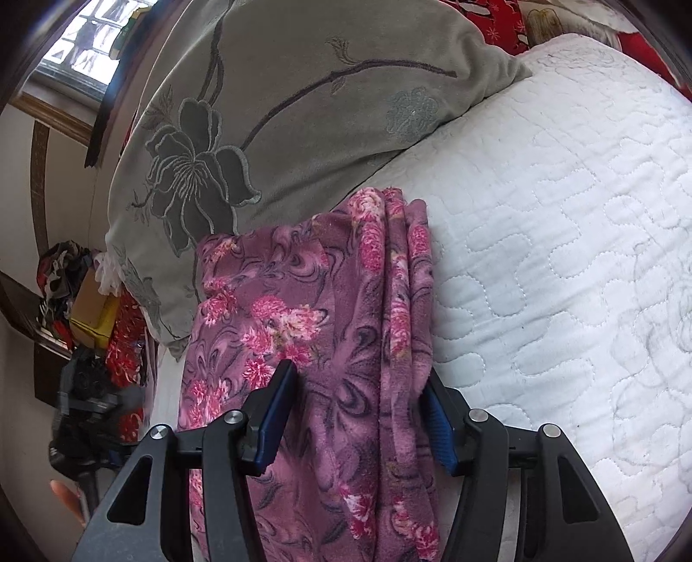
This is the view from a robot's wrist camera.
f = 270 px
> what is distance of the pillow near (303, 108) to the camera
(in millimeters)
Approximately 164 mm.
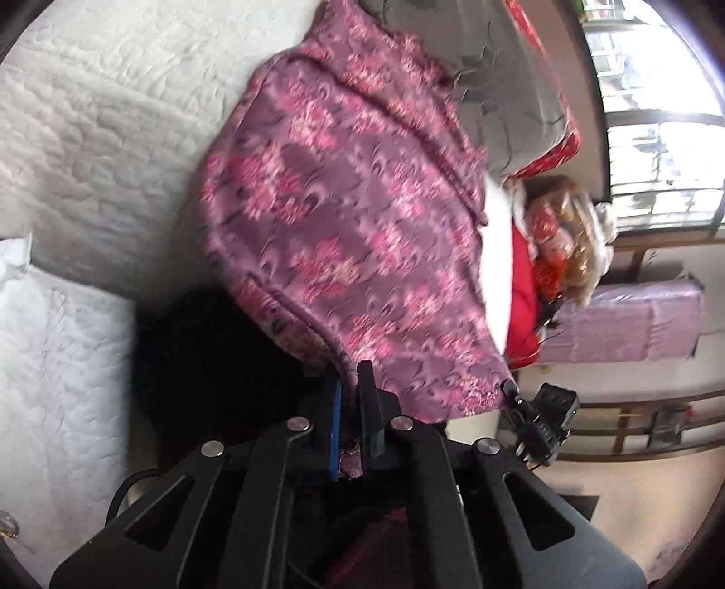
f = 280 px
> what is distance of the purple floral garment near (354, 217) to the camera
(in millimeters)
Approximately 224 mm.
